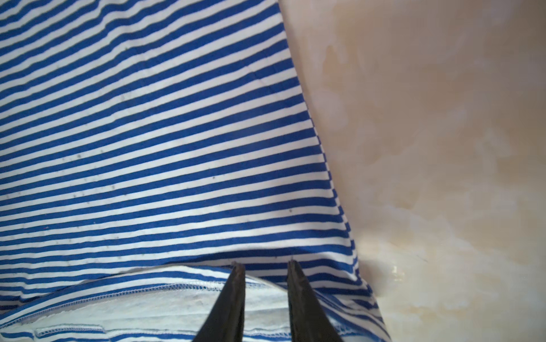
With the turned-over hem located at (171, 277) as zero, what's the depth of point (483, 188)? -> Around -5.3 cm
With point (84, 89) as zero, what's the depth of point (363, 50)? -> Around -4.4 cm
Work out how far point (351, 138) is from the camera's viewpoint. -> Around 10.9 cm
